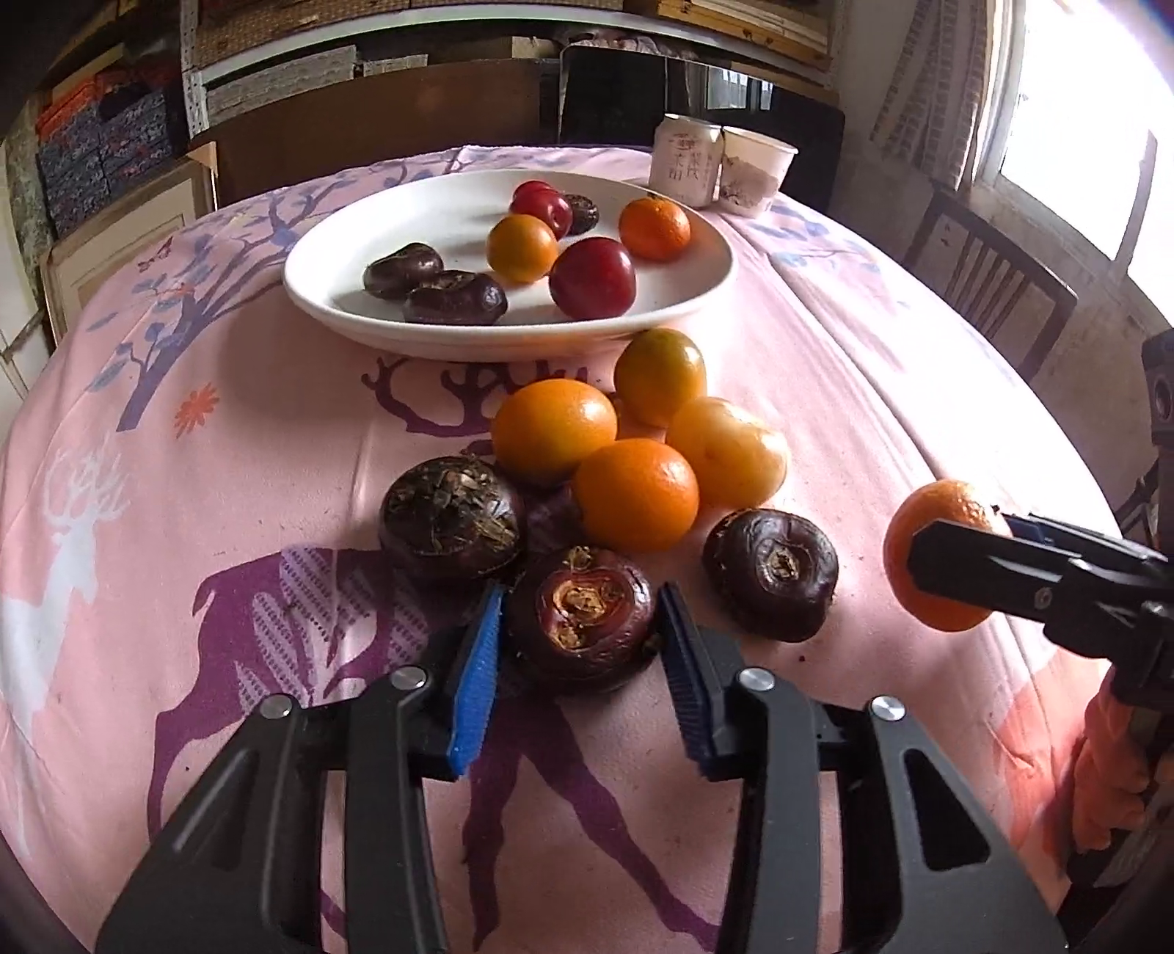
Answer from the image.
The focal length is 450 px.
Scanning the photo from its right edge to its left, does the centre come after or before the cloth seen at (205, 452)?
before

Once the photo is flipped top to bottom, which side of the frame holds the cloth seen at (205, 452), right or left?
left

